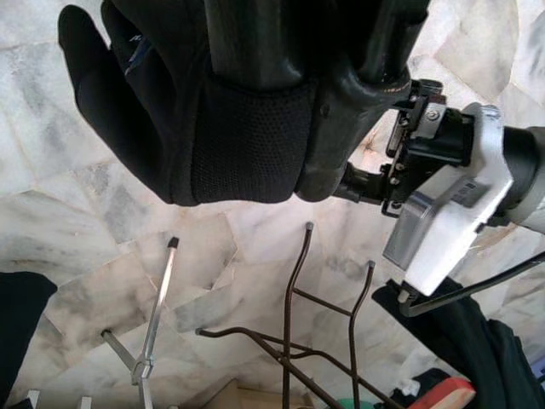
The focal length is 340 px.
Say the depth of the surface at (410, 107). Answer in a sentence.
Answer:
It's 19.0 cm away.
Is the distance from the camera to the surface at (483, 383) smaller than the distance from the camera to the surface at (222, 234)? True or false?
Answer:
true
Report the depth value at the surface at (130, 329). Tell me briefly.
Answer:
Depth: 117.4 cm.
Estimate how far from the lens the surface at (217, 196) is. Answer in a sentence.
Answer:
It's about 9.7 cm away.
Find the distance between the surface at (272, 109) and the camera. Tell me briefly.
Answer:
Looks like 6.4 cm.
